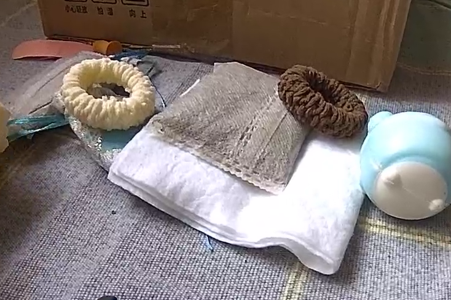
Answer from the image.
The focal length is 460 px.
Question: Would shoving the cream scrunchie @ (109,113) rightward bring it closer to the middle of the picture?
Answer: yes

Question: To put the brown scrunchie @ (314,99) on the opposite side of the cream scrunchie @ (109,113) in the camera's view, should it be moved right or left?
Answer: left

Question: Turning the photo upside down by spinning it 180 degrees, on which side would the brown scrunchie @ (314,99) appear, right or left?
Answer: left

